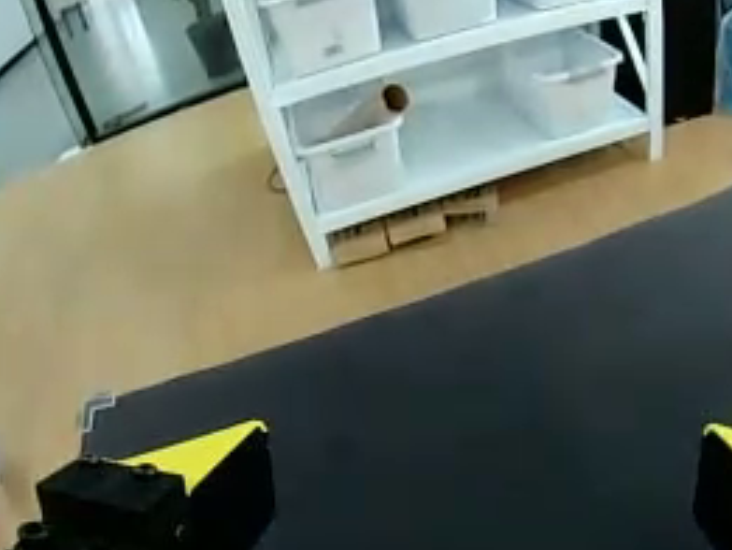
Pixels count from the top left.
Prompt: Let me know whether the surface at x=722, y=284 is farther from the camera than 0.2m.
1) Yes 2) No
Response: 1) Yes

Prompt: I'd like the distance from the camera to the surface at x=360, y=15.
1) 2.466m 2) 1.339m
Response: 2) 1.339m

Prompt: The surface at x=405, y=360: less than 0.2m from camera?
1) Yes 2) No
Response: 2) No

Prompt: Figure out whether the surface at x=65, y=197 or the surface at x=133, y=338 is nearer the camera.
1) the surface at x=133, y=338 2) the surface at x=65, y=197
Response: 1) the surface at x=133, y=338

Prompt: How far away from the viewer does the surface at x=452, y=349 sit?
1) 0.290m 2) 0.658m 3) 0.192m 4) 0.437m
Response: 4) 0.437m

